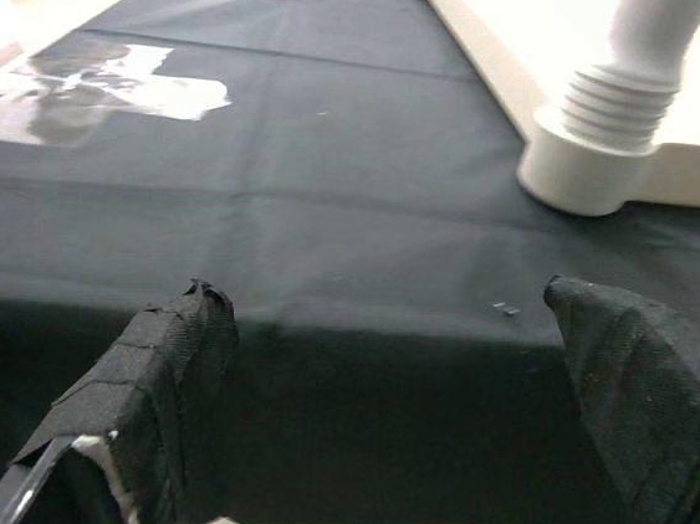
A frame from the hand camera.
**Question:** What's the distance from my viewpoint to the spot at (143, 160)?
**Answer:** Maybe 230 mm.

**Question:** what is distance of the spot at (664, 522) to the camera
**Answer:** Approximately 68 mm.

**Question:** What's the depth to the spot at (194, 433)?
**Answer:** 85 mm from the camera.

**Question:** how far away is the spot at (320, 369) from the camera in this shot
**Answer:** Close to 165 mm.

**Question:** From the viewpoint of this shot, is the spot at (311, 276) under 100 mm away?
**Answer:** no

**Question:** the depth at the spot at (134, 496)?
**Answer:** Roughly 66 mm from the viewpoint.

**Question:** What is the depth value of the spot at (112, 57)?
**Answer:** Somewhere near 321 mm.

